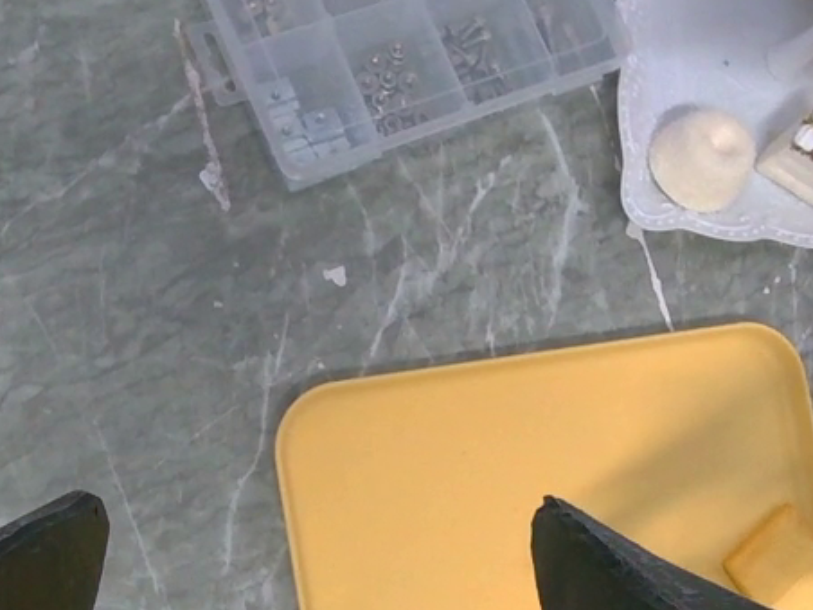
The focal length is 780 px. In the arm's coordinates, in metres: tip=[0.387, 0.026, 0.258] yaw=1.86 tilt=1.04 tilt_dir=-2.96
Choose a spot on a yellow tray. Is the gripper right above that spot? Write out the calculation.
Yellow tray: pixel (653, 429)
Going straight down, the gripper lands at: (247, 521)
Offset right in the picture ≈ 0.223 m
Offset up in the picture ≈ 0.054 m
Picture right, in the arm's axes = (cos(yaw), sin(yaw)) = (cos(1.86), sin(1.86)) = (-0.285, 0.958)
Picture up, in the arm's axes = (-sin(yaw), cos(yaw)) = (-0.958, -0.285)
Move = offset right * picture right + offset up * picture up = 0.223 * (-0.285, 0.958) + 0.054 * (-0.958, -0.285) = (-0.115, 0.198) m
Goal = tip + move = (0.387, 0.026) + (-0.115, 0.198) = (0.272, 0.224) m
Distance to move = sqrt((-0.115)^2 + 0.198^2) = 0.229 m
Lined up (within 0.02 m)? 0.229 >= 0.02, so no
